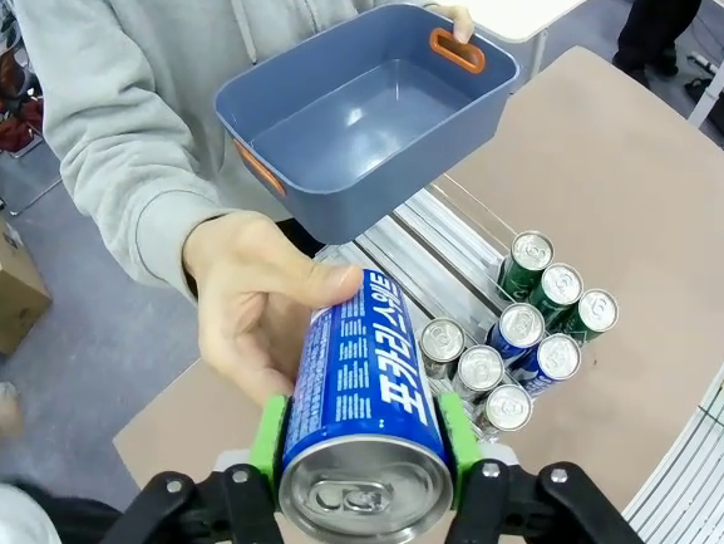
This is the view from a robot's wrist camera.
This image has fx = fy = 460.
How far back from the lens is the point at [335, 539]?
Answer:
115 mm
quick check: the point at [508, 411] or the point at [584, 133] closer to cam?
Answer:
the point at [508, 411]
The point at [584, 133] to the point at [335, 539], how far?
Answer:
815 mm
